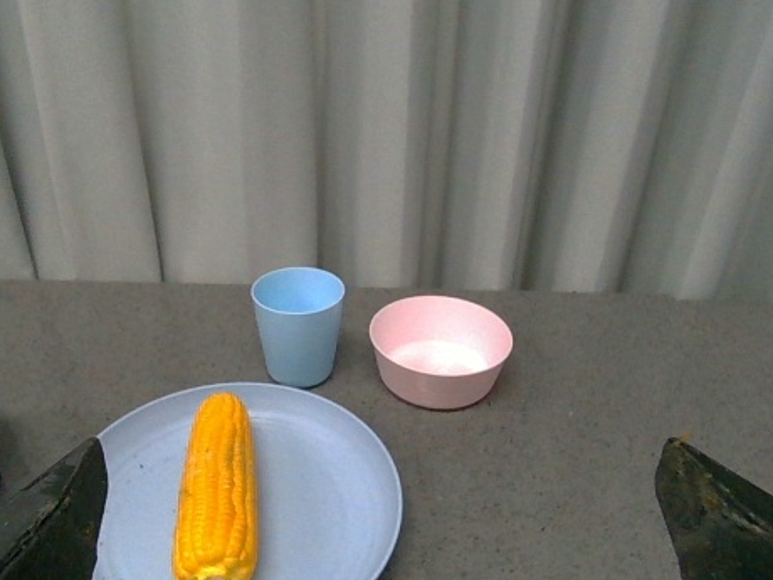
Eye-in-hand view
From the wrist camera's view, which side of the corn faces toward the gripper: left or right?

right

If a marble started at the corn and rolled straight toward the left edge of the photo, would it cross the photo's centre line?

no

